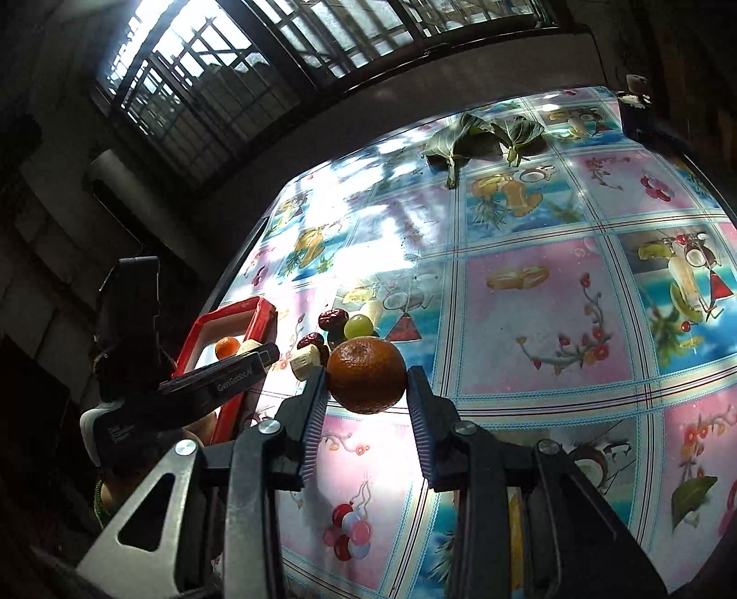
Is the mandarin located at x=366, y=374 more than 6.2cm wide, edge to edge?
no

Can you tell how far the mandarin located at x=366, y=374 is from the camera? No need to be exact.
~11cm

